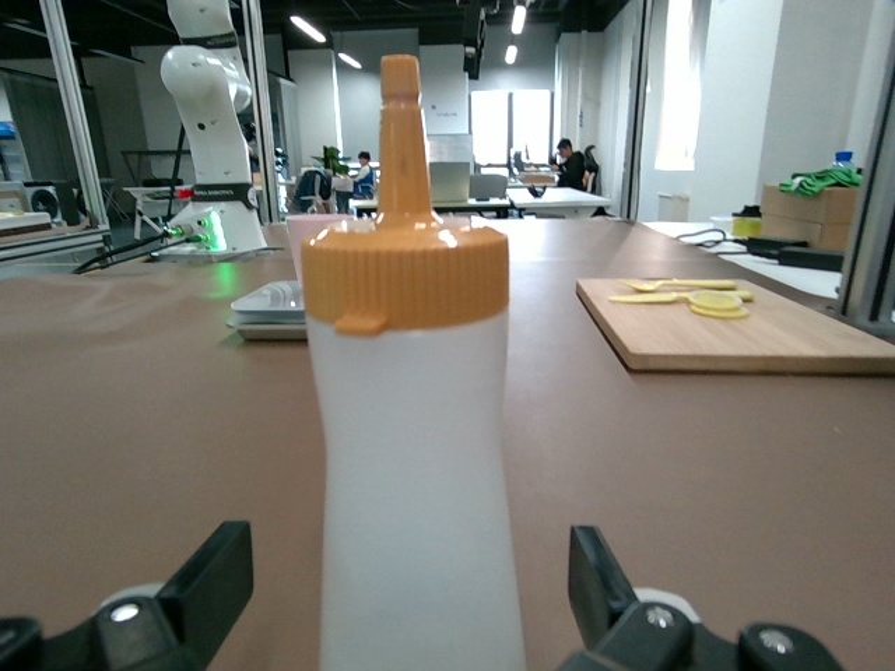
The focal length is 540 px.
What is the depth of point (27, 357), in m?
0.533
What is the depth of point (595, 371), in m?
0.476
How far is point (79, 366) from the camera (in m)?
0.501
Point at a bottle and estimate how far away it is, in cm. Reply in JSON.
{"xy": [409, 294], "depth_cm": 11.8}
